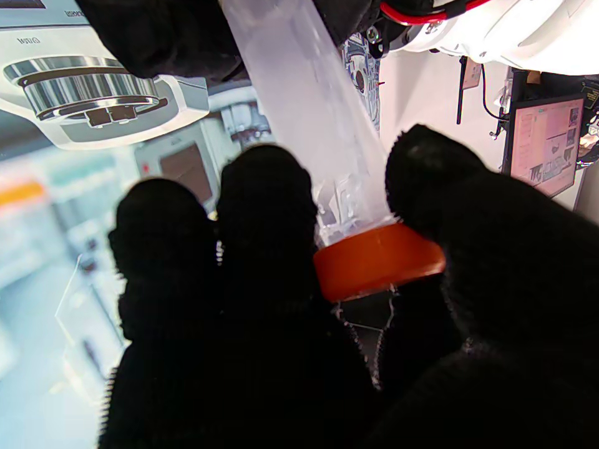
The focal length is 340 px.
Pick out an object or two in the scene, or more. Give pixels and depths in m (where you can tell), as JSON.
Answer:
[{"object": "orange cap", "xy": [377, 259], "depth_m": 0.089}, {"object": "test tube", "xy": [311, 112]}]

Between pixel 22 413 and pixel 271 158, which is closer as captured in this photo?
pixel 271 158

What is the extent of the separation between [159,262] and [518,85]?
0.953 meters

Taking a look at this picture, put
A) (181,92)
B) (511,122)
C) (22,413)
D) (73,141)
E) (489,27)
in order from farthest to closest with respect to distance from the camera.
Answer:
(181,92) > (511,122) > (73,141) > (22,413) > (489,27)

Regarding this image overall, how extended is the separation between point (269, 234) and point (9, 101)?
25.79 inches

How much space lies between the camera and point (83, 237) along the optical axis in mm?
647

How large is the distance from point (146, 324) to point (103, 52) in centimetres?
79.3

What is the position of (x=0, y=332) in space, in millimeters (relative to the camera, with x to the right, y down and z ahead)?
(-443, 161, 529)

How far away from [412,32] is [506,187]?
16.3cm

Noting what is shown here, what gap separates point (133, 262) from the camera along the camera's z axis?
84 millimetres

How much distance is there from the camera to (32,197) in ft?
1.872

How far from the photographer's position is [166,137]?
2.827 ft

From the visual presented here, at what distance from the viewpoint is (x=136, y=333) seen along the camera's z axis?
0.289ft

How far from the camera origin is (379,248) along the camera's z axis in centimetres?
8.9

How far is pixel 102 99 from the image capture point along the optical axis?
2.268 ft

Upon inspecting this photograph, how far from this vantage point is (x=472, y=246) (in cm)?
6.1

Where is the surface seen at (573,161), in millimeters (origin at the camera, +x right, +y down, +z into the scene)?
(825, -191, 965)

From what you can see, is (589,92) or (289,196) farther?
(589,92)
